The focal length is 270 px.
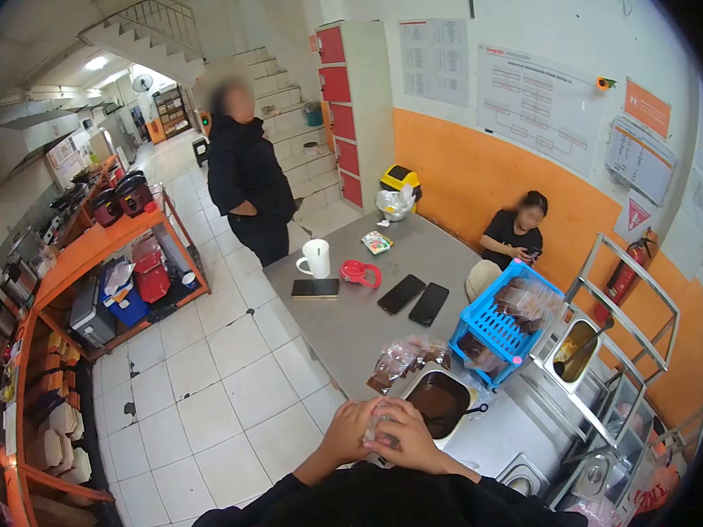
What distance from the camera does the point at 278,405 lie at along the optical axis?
1330 mm

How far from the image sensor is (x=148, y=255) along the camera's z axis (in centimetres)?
169.0

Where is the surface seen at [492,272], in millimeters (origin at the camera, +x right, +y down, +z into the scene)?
(513, 34, 883)

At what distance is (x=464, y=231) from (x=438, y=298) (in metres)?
1.361

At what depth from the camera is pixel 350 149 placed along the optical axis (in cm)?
218.0

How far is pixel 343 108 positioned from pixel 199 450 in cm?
254.6

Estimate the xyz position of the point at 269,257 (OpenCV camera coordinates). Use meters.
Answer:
(-0.469, -0.036, 1.510)

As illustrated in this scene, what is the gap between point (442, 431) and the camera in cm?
47.9

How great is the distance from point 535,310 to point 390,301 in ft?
1.505

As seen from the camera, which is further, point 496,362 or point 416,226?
point 416,226

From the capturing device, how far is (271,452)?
3.657 feet

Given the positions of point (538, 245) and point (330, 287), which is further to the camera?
point (538, 245)

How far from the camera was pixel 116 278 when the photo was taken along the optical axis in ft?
4.683

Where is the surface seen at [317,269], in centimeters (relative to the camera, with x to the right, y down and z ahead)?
(-11.8, 2.0, 94.6)

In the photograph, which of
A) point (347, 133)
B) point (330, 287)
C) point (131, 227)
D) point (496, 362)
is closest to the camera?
point (496, 362)

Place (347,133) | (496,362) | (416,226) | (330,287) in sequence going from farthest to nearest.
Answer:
1. (347,133)
2. (416,226)
3. (330,287)
4. (496,362)

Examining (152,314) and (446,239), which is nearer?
(446,239)

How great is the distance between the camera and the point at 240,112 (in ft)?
3.330

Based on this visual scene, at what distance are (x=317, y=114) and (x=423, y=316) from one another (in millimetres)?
2729

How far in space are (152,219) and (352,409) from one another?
5.585ft

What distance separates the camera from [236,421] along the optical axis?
4.106ft

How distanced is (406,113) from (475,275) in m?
1.646

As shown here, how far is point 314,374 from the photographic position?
146.9 cm
